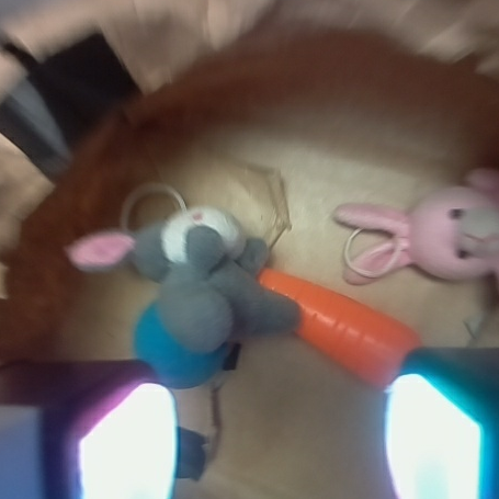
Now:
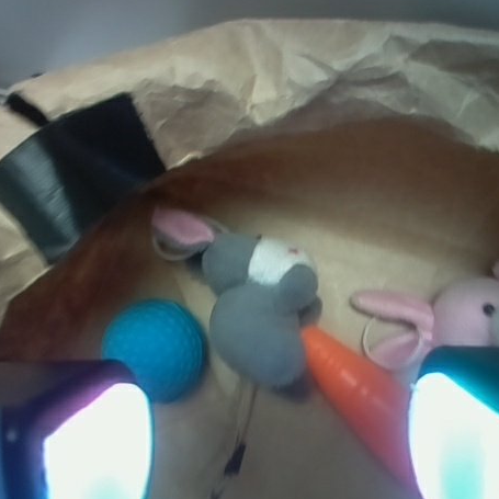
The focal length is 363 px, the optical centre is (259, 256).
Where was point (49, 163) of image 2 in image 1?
[36, 95]
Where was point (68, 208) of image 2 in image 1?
[57, 129]
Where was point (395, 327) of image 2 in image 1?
[374, 236]
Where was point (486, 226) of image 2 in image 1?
[461, 136]
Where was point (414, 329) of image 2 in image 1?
[391, 237]
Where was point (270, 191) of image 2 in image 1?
[255, 114]
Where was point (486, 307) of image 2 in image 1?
[454, 212]
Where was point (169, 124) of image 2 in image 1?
[138, 51]
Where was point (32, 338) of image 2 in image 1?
[51, 262]
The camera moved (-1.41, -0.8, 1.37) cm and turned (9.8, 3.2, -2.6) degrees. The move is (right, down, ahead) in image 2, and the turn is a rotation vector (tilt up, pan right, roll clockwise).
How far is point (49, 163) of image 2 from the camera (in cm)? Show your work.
Match in image 1: (36, 95)
Lens distortion: too large to triangulate
Depth by eye ≈ 7.4 cm
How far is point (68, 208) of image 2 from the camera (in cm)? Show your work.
Match in image 1: (57, 129)
Lens distortion: too large to triangulate
Depth by eye ≈ 7.7 cm
